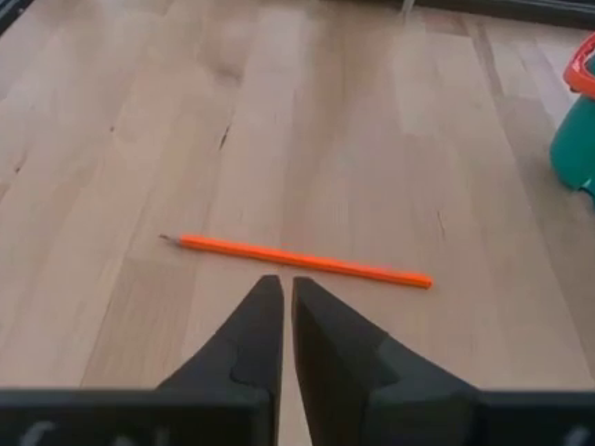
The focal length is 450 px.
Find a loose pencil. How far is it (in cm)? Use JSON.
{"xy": [304, 263], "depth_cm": 28.7}
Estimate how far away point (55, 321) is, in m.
0.250
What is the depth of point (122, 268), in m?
0.275
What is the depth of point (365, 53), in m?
0.460
